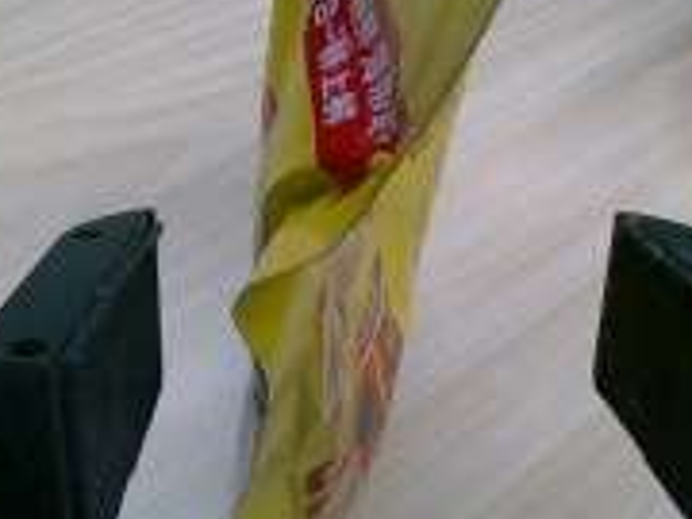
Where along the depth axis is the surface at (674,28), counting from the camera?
around 323 mm

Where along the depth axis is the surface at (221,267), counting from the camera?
around 212 mm

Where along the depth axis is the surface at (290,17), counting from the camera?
around 94 mm

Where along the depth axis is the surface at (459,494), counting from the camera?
around 181 mm

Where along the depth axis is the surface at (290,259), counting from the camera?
around 72 mm

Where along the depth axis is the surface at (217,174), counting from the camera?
around 234 mm

